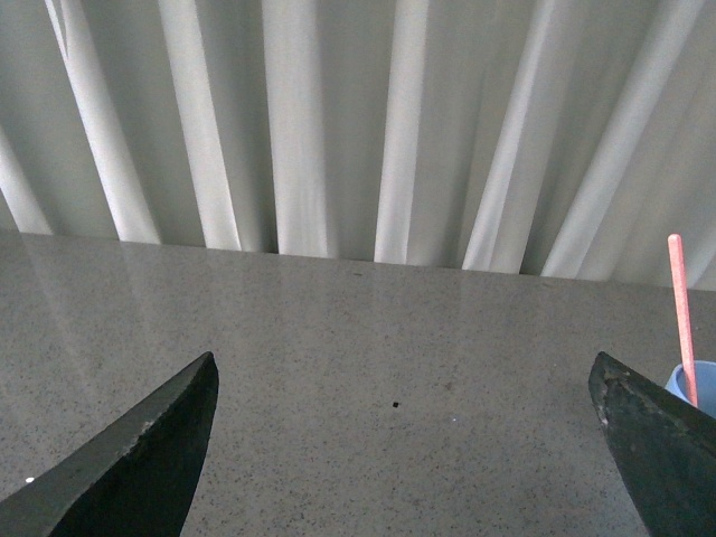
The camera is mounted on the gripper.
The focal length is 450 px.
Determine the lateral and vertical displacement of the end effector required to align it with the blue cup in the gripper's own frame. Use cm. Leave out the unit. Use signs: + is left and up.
-27.9, -18.0

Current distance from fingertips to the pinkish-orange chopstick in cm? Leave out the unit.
28.5

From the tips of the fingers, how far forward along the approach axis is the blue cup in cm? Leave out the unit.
20.0

